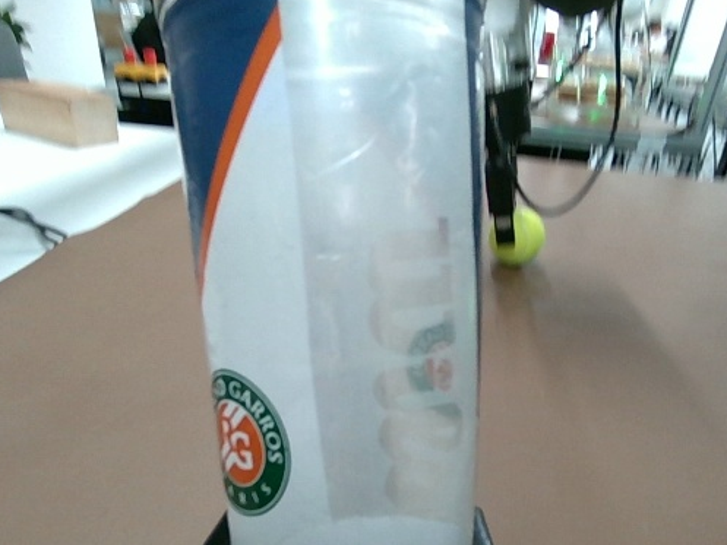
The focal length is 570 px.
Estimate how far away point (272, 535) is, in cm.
11.6
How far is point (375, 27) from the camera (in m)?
0.097
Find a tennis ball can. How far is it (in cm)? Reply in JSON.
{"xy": [329, 101], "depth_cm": 9.8}
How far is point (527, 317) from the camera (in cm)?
58.1
